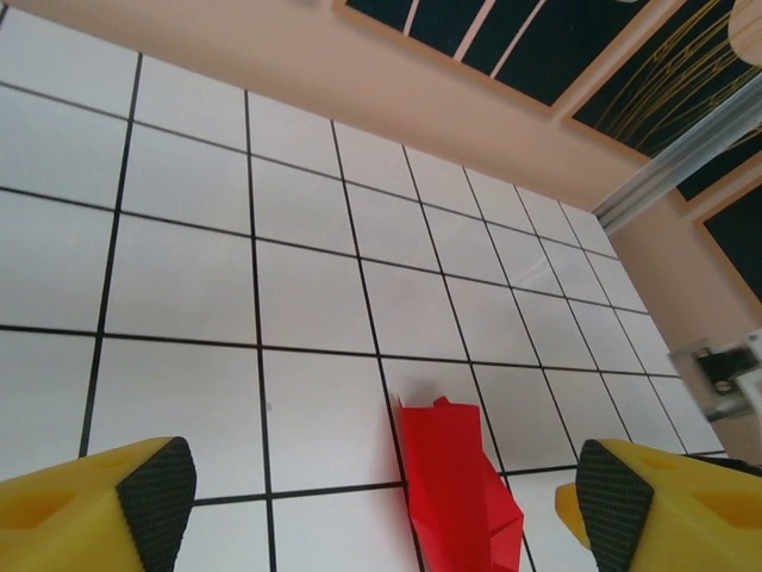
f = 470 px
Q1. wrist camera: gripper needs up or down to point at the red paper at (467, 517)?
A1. down

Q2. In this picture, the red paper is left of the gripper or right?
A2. right

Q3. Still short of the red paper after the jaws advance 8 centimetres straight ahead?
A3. yes

